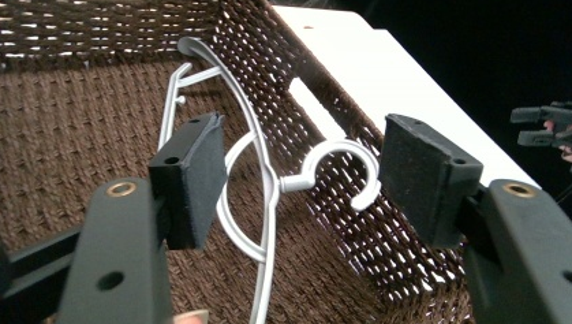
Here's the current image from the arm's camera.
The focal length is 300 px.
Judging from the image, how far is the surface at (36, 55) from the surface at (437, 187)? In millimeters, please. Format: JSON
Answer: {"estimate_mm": 346}
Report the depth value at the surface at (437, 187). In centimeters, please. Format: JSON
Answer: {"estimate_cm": 8.3}
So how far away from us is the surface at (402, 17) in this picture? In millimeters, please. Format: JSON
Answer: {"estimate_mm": 1166}
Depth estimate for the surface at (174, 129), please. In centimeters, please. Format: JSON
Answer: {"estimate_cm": 29.6}
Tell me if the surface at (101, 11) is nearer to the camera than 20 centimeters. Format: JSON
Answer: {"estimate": false}
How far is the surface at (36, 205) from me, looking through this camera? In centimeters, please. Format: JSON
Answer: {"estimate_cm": 20.7}
